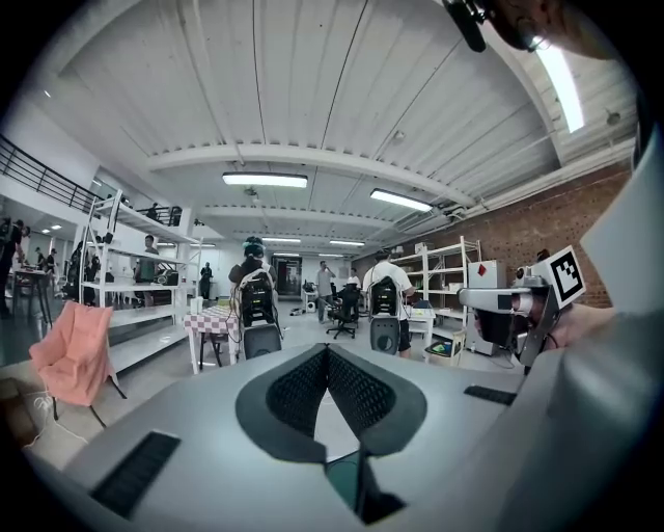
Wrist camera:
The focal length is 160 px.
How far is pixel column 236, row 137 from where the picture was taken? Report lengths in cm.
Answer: 143.6 centimetres
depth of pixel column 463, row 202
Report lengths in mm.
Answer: 2334 millimetres
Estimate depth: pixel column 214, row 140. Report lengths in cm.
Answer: 139.2 centimetres
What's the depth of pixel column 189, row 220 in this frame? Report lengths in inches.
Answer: 101.2 inches
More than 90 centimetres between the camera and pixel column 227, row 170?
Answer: yes
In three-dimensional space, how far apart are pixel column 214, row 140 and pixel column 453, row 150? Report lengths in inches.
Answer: 122.1 inches
